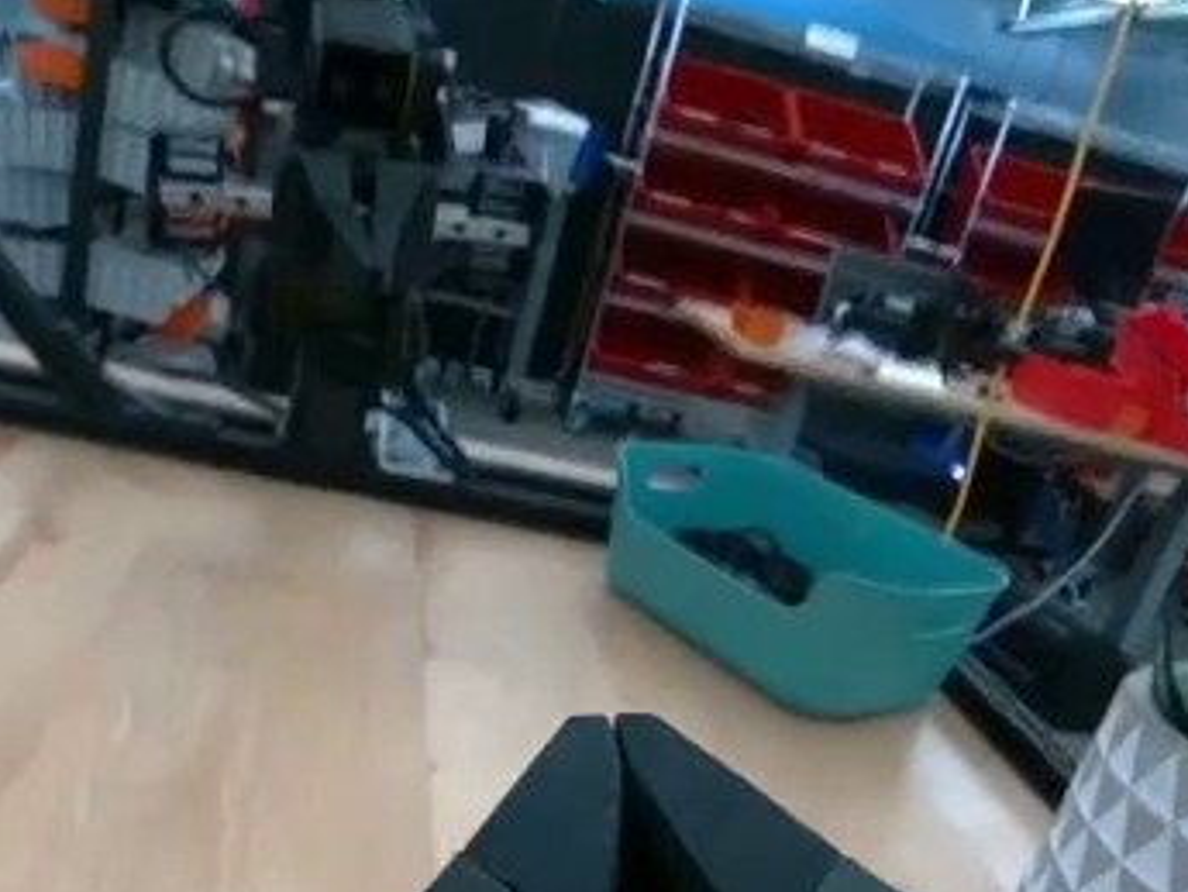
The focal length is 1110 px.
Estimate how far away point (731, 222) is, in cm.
418.6
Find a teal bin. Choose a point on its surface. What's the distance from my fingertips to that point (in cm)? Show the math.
Where the fingertips would meet: pixel (606, 757), depth ≈ 10.9 cm
Teal bin: pixel (848, 659), depth ≈ 52.4 cm
Forward = object depth - fingertip depth = 52.4 - 10.9 = 41.5 cm
Right of the fingertips ≈ 15.5 cm
Down from the fingertips ≈ 2.5 cm
Total distance = √(forward² + right² + down²) = √(41.5² + 15.5² + 2.5²) = 44.4 cm
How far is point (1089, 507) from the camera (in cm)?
365.6
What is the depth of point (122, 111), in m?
2.460
